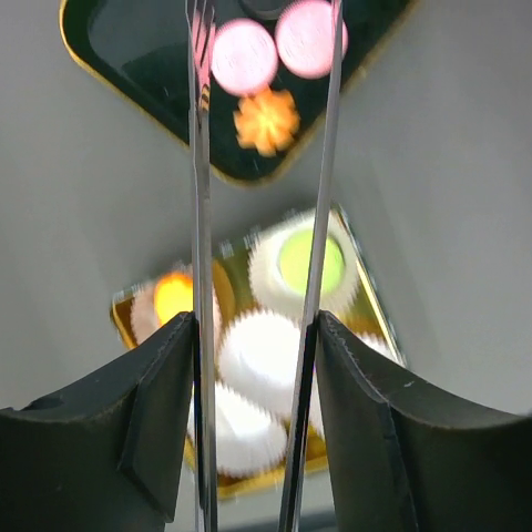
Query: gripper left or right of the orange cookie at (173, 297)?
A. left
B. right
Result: B.
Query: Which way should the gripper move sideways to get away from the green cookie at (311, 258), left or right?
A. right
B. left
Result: B.
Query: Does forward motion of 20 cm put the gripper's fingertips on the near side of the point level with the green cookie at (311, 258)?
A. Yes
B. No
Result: B.
